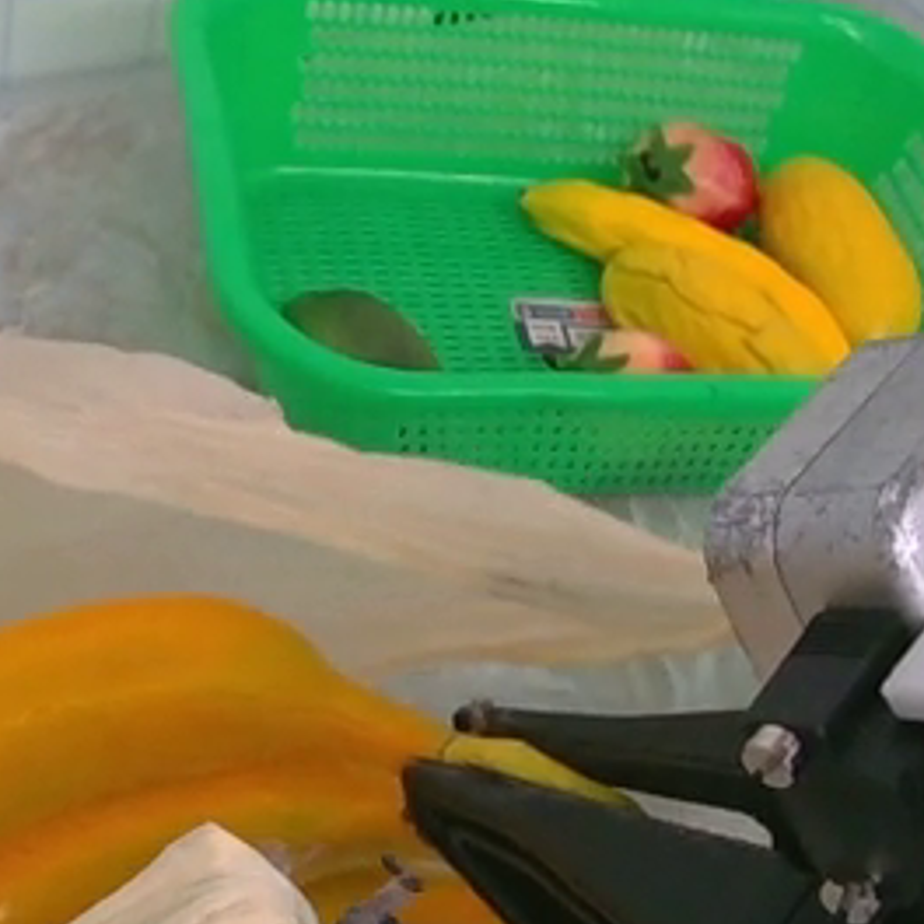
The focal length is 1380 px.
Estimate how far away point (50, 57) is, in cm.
69.3
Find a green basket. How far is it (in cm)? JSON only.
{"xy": [379, 103], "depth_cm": 63.3}
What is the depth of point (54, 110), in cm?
65.3
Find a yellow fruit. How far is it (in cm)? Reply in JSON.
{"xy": [831, 229], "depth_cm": 61.9}
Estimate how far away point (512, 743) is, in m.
0.22
